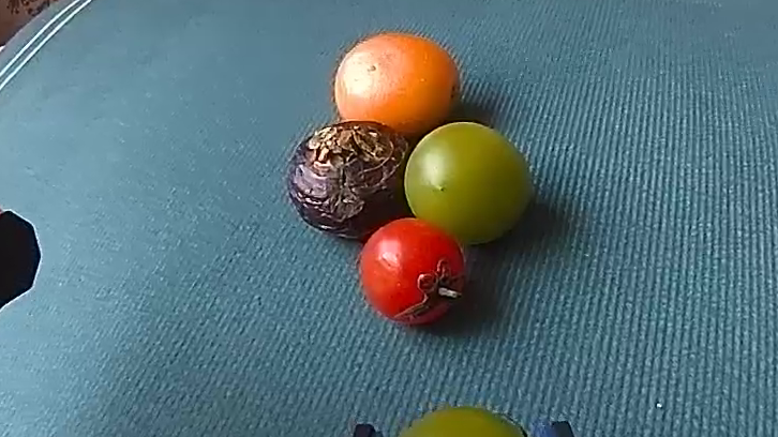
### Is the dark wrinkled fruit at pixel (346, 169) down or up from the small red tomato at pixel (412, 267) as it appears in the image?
up

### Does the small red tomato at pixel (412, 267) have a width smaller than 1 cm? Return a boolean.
false

